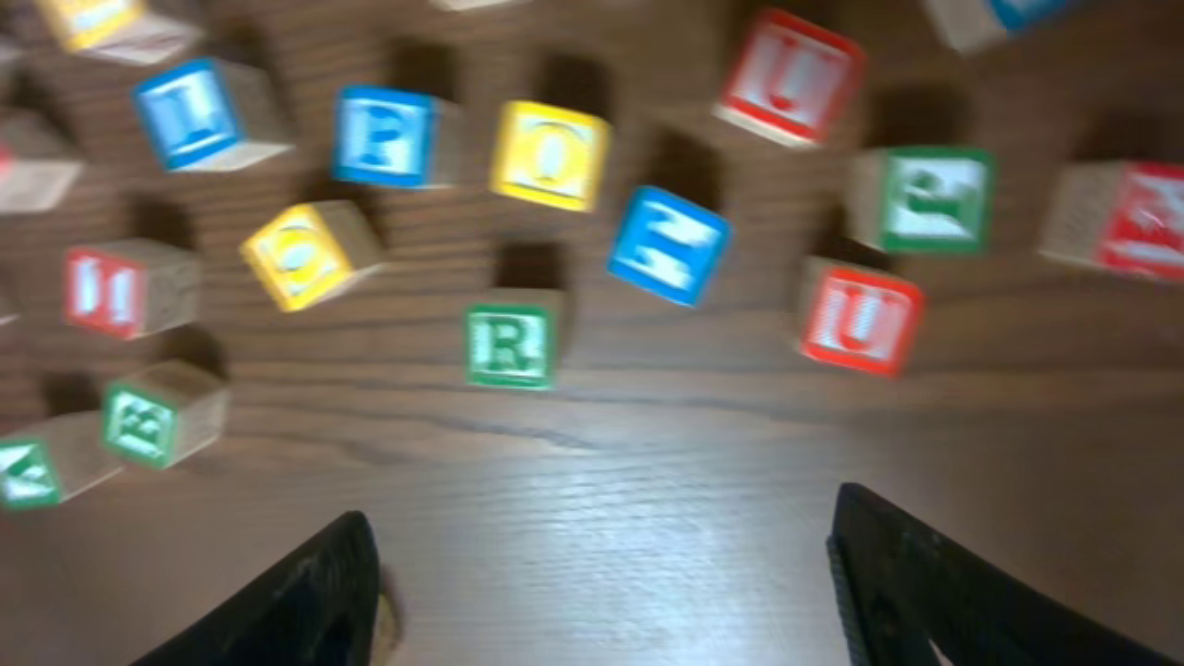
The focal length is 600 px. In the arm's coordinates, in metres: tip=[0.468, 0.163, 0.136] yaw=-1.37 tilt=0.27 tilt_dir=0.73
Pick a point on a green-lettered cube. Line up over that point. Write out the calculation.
Green-lettered cube: at (918, 193)
Where the gripper would land: (639, 350)
Gap right in the picture ~ 0.084 m
Gap up in the picture ~ 0.058 m
Picture right, in the arm's axes = (cos(yaw), sin(yaw)) = (cos(-1.37), sin(-1.37)) = (0.199, -0.980)
Picture up, in the arm's axes = (-sin(yaw), cos(yaw)) = (0.980, 0.199)
Move = gap right * picture right + gap up * picture up = 0.084 * (0.199, -0.980) + 0.058 * (0.980, 0.199) = (0.074, -0.071) m
Target = tip + move = (0.468, 0.163) + (0.074, -0.071) = (0.542, 0.092) m
Distance to move = sqrt(0.074**2 + (-0.071)**2) = 0.103 m
Lined up already (within 0.02 m)? 0.103 >= 0.02, so no
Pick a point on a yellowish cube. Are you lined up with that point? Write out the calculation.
Yellowish cube: at (315, 250)
Where the gripper would land: (639, 350)
Gap right in the picture ~ -0.112 m
Gap up in the picture ~ 0.039 m
Picture right, in the arm's axes = (cos(yaw), sin(yaw)) = (cos(-1.37), sin(-1.37)) = (0.199, -0.980)
Picture up, in the arm's axes = (-sin(yaw), cos(yaw)) = (0.980, 0.199)
Move = gap right * picture right + gap up * picture up = -0.112 * (0.199, -0.980) + 0.039 * (0.980, 0.199) = (0.016, 0.118) m
Target = tip + move = (0.468, 0.163) + (0.016, 0.118) = (0.484, 0.281) m
Distance to move = sqrt(0.016**2 + 0.118**2) = 0.119 m
Lined up (within 0.02 m)? 0.119 >= 0.02, so no
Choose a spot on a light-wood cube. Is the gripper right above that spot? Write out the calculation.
Light-wood cube: at (167, 404)
Where the gripper would land: (639, 350)
Gap right in the picture ~ -0.184 m
Gap up in the picture ~ -0.022 m
Picture right, in the arm's axes = (cos(yaw), sin(yaw)) = (cos(-1.37), sin(-1.37)) = (0.199, -0.980)
Picture up, in the arm's axes = (-sin(yaw), cos(yaw)) = (0.980, 0.199)
Move = gap right * picture right + gap up * picture up = -0.184 * (0.199, -0.980) + (-0.022) * (0.980, 0.199) = (-0.058, 0.176) m
Target = tip + move = (0.468, 0.163) + (-0.058, 0.176) = (0.410, 0.339) m
Distance to move = sqrt((-0.058)**2 + 0.176**2) = 0.185 m
Lined up (within 0.02 m)? 0.185 >= 0.02, so no
